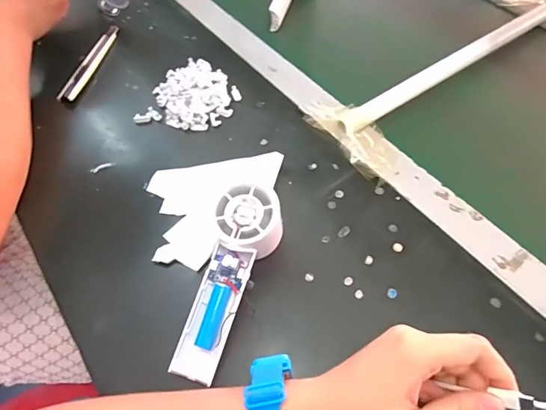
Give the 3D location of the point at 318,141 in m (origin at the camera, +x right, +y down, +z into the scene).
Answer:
(0.047, -0.066, 0.436)

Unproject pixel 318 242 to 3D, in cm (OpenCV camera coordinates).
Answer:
(4.1, 3.4, 37.4)

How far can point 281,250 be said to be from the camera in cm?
36.9

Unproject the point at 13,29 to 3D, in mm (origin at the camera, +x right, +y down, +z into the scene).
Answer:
(-288, -195, 464)

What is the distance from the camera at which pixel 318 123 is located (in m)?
0.45

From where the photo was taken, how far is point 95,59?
0.53 meters

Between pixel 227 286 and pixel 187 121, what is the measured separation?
0.21 meters

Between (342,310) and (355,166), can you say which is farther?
(355,166)

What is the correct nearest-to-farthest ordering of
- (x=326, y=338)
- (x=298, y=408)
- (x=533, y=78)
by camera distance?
(x=298, y=408) → (x=326, y=338) → (x=533, y=78)

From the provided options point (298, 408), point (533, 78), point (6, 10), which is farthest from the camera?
point (533, 78)

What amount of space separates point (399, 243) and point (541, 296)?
0.376 feet

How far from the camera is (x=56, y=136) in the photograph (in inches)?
18.81

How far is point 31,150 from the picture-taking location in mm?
448

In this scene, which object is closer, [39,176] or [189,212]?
[189,212]

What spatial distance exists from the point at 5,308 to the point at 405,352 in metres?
0.51

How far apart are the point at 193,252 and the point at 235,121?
0.16 m

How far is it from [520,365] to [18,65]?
0.56m

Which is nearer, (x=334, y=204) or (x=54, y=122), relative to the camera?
(x=334, y=204)

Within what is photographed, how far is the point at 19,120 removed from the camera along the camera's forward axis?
17.41 inches

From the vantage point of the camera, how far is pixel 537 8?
0.52m

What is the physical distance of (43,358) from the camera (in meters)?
0.54

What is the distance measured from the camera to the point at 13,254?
0.62m
